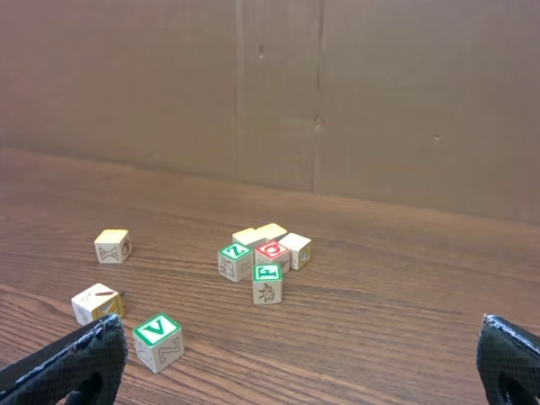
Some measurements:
**Question:** The cream wooden hammer cube at 159,332: left or right of the hand?
**Answer:** Left

**Question:** What's the forward offset of the cream wooden hammer cube at 159,332 from the fingertips along the tool axis? No need to be exact.
**Answer:** Approx. 158 millimeters

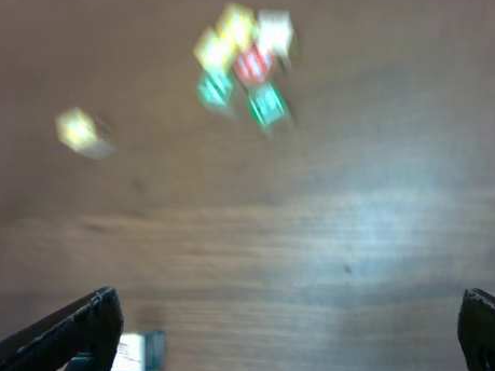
**Question:** The yellow cube at 216,51: left or right of the hand?
**Answer:** Left

**Question:** What's the forward offset of the yellow cube at 216,51 from the fingertips along the tool axis? No need to be exact.
**Answer:** Approx. 282 millimeters

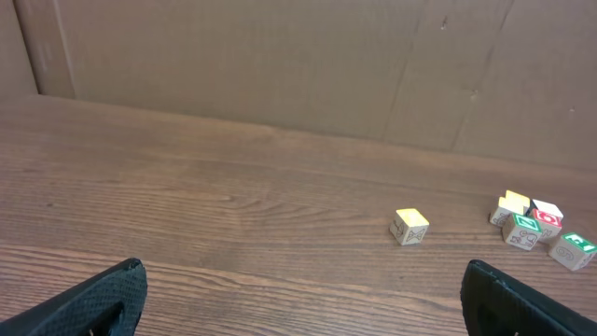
**Question:** The cream wooden hammer cube at 409,227: left or right of the hand?
**Answer:** Right

**Question:** What's the forward offset of the cream wooden hammer cube at 409,227 from the fingertips along the tool axis? No need to be exact.
**Answer:** Approx. 214 millimeters

